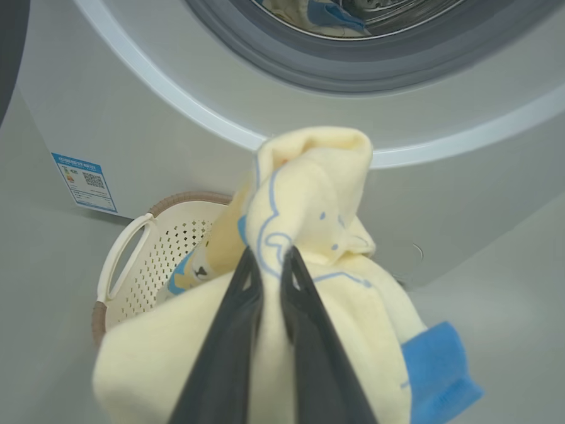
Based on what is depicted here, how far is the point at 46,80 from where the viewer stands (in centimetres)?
26.8

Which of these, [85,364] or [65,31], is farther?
[85,364]

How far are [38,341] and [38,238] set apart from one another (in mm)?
153

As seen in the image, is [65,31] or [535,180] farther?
[535,180]

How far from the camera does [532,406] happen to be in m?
0.486

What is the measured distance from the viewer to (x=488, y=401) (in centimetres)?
47.4

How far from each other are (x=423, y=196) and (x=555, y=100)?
0.149 m

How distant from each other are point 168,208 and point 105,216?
0.185 m

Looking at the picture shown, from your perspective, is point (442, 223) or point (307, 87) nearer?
point (307, 87)

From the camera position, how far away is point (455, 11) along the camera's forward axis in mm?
251

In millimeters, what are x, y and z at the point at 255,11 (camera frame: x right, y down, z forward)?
(-23, -172, 258)

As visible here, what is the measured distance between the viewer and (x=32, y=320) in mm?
394

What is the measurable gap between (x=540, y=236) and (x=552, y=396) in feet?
1.192

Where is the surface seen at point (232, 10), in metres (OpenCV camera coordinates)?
(-0.039, -0.160, 0.239)

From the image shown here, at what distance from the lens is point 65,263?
1.455 feet

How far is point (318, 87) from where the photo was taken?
282mm

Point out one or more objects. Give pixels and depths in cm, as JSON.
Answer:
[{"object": "blue label", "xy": [87, 181], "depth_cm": 39.3}]

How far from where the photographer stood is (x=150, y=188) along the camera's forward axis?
395 mm
